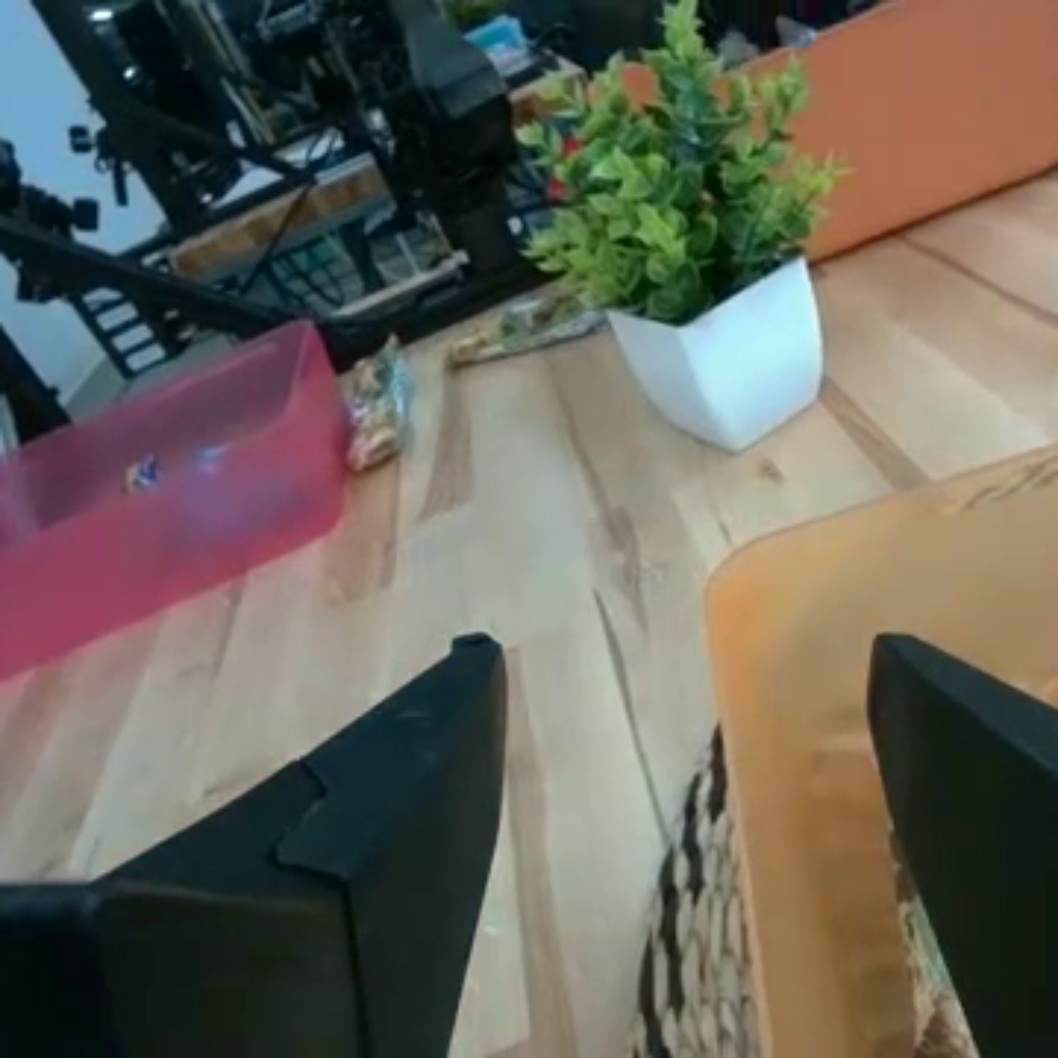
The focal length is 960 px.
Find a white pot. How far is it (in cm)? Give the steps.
Position in the image: (730, 368)
Opposite edges: (645, 390), (820, 340)
Size in the image = √((820 - 645)² + (390 - 340)²) = 182 px
True size ≈ 7.9 cm
Distance = focal length · true size / size in the image = 960 · 7.9 / 182 = 41.7 cm
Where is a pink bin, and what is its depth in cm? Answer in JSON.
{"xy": [174, 489], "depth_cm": 47.1}
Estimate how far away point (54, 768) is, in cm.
41.6
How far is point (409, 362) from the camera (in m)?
0.680
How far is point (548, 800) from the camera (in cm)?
29.2
